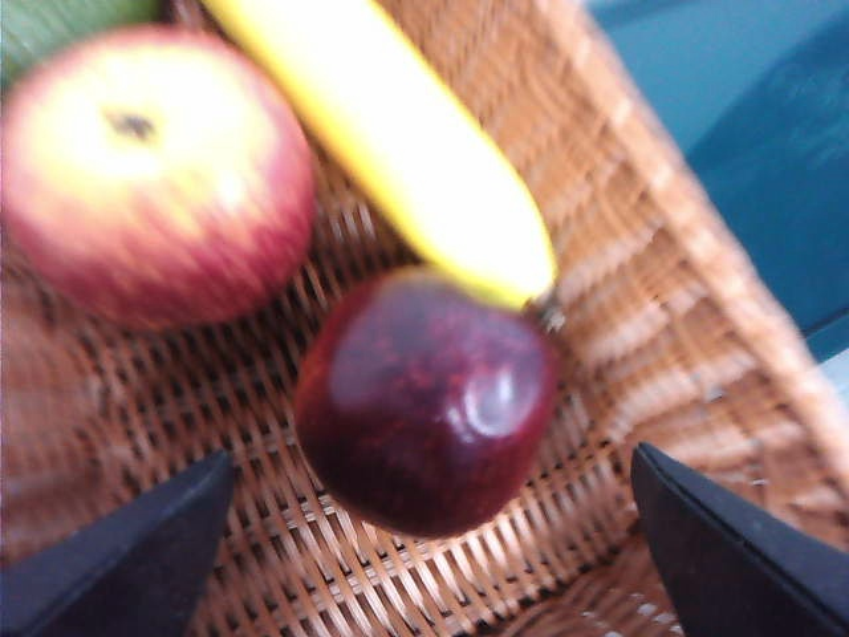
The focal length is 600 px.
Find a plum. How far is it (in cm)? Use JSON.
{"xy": [425, 400], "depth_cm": 12.4}
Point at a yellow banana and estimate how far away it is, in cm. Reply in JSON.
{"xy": [397, 147], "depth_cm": 16.1}
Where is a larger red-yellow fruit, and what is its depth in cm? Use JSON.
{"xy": [153, 171], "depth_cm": 12.5}
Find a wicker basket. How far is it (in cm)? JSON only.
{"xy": [662, 267], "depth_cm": 15.6}
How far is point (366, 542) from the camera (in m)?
0.173
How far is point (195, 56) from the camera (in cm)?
13.7
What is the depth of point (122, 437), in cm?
16.9
